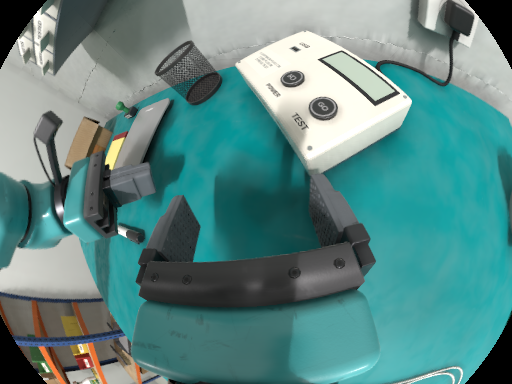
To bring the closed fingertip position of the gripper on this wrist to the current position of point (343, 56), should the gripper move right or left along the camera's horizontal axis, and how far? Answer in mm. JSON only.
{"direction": "right", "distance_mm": 97}

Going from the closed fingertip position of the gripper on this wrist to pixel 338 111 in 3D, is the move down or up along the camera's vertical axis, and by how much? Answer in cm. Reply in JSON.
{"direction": "up", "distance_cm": 7.2}

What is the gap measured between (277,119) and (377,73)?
11.3cm

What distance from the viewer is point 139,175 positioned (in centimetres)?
15.6

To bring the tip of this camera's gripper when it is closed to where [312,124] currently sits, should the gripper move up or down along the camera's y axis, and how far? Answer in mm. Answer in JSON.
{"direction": "up", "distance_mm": 61}

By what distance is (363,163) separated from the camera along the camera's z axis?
0.144 meters

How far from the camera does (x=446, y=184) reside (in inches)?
3.86

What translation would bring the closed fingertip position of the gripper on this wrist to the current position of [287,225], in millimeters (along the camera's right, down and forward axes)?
(36, 23, 30)

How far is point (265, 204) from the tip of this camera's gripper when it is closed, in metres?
0.047

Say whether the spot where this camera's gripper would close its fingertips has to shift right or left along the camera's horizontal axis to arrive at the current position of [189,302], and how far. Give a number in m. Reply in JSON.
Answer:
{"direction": "left", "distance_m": 0.020}

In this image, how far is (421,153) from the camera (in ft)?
0.385

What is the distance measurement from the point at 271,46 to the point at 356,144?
0.562 feet

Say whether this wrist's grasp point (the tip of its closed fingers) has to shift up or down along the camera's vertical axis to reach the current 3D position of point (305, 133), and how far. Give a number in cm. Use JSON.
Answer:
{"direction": "up", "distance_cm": 5.3}

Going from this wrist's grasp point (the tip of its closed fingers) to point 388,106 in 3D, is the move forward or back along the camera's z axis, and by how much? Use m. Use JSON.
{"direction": "back", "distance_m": 0.034}

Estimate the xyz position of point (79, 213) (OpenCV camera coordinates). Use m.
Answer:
(-0.171, 0.021, 0.101)

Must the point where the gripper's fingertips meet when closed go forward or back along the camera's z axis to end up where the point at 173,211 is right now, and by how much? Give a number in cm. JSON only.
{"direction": "back", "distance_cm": 2.3}

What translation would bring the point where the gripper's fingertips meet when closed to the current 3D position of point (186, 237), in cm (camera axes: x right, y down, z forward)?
(-4.6, 2.4, -1.5)

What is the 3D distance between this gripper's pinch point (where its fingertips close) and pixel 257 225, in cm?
4.9

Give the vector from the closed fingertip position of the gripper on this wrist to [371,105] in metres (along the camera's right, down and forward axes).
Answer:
(0.098, -0.079, -0.028)

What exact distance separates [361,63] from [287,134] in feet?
0.375
